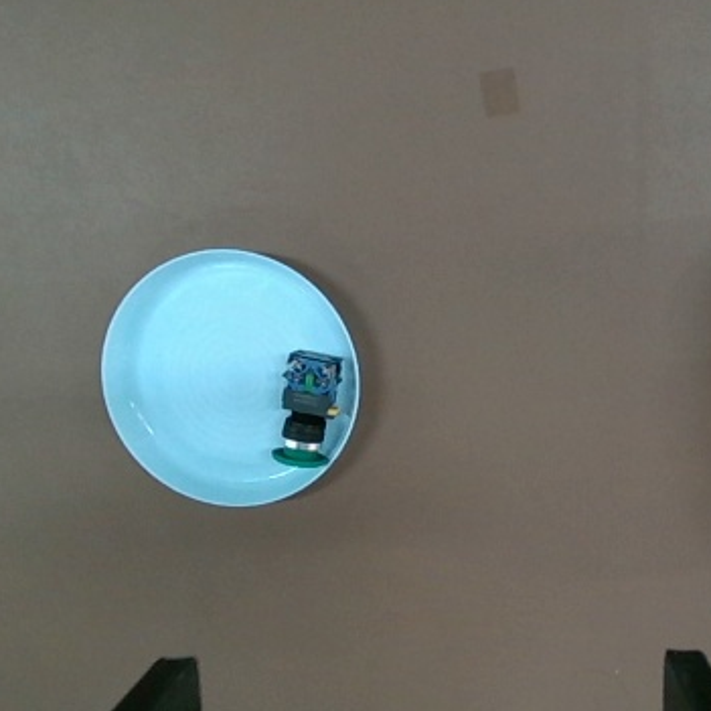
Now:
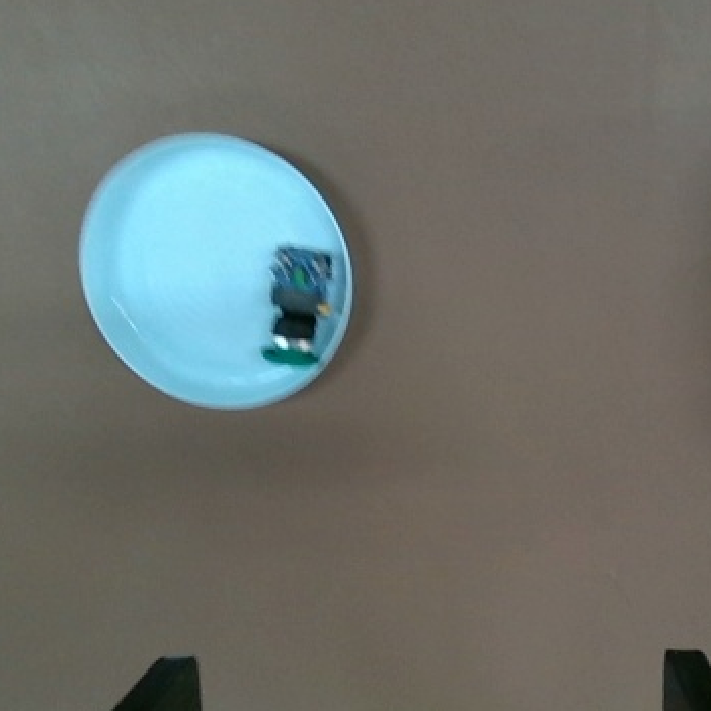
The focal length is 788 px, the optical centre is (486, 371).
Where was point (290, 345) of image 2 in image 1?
[299, 445]
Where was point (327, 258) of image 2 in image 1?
[336, 363]
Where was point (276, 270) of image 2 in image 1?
[288, 375]
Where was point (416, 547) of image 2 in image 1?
[421, 647]
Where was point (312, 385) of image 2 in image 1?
[319, 483]
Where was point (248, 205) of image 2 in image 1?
[262, 313]
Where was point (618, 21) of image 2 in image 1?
[610, 143]
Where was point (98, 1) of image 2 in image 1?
[129, 129]
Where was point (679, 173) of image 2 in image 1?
[672, 281]
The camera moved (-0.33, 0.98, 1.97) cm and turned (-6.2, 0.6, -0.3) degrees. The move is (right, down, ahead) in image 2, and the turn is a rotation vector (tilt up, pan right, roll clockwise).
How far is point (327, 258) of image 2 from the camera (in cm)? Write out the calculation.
Match in image 1: (336, 363)
Lens distortion: small
Corrected for the turn = (336, 363) rotated by (6.2, -0.6, 0.3) degrees = (327, 276)
Parallax in y = 276 - 258 = 18 px
Pixels from centre = 276 - 371 = -95 px
Depth = (focal length * move down - pixels from centre * move ahead) / parallax = (788 * 0.98 - (-95) * 1.97) / 18 = (772.24 - (-187.15)) / 18 = 959.39 / 18 = 53.3 cm
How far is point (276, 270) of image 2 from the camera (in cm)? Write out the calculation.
Match in image 1: (288, 375)
Lens distortion: small
Corrected for the turn = (288, 375) rotated by (6.2, -0.6, 0.3) degrees = (278, 288)
Parallax in y = 288 - 270 = 18 px
Pixels from centre = 288 - 371 = -83 px
Depth = (focal length * move down - pixels from centre * move ahead) / parallax = (788 * 0.98 - (-83) * 1.97) / 18 = (772.24 - (-163.51)) / 18 = 935.75 / 18 = 52.0 cm
